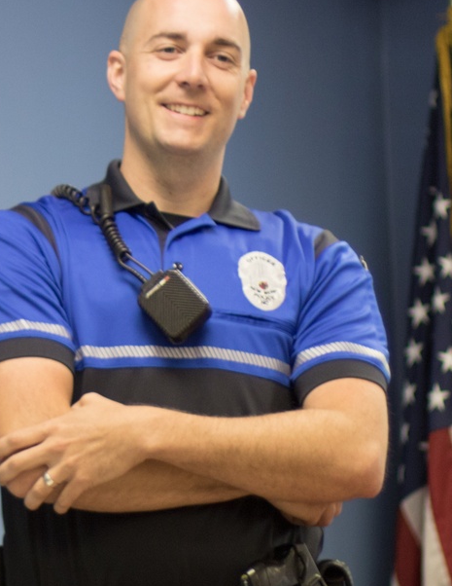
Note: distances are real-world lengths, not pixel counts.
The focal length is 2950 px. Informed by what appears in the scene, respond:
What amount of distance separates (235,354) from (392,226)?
13.9ft

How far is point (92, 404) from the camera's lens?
148 inches

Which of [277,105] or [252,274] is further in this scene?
[277,105]

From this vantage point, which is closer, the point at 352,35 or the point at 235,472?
the point at 235,472

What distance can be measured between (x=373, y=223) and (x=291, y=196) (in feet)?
1.87

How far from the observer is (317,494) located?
12.7 feet

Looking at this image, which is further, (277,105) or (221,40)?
(277,105)

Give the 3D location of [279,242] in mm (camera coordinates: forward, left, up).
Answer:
(4276, -77, 72)

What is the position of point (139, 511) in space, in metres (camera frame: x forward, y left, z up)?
(3.83, 0.11, -0.28)

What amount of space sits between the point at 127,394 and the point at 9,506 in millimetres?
219

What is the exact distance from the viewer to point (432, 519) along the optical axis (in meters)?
7.50

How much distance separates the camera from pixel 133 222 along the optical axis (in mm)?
4213

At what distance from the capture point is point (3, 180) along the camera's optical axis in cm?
641

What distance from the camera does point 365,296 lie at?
4.26m

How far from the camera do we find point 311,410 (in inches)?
155

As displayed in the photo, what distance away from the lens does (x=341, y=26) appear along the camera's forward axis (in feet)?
26.4

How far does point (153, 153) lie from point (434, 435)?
11.1 ft

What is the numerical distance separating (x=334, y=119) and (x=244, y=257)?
149 inches

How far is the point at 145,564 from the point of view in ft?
12.5

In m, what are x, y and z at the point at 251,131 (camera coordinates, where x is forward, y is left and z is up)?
(7.46, -0.06, 0.41)

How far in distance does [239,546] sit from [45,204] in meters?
0.63
